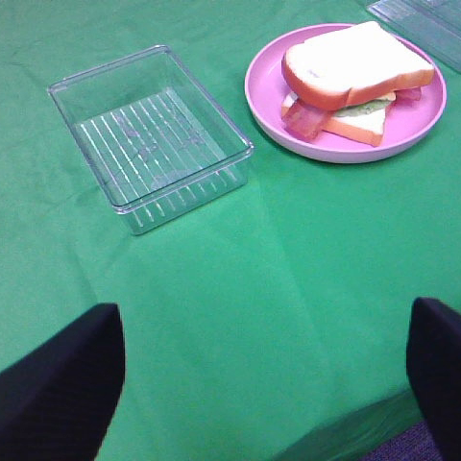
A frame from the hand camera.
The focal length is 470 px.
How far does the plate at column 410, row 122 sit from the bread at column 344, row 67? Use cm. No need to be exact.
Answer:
My estimate is 9 cm.
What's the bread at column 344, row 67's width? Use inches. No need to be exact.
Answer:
Around 5 in across.
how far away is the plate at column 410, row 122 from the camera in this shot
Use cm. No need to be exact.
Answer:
About 49 cm from the camera.
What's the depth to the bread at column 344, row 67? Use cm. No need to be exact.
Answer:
48 cm or so.
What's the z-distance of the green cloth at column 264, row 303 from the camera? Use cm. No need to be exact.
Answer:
It's 38 cm away.
